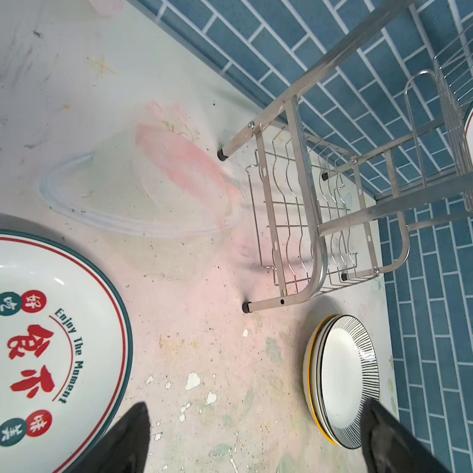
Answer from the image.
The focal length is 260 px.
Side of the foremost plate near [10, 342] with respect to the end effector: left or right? Left
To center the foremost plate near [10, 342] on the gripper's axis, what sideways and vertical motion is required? Left by 8.0 in / down by 2.8 in
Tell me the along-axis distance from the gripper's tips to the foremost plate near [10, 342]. 4.1 in
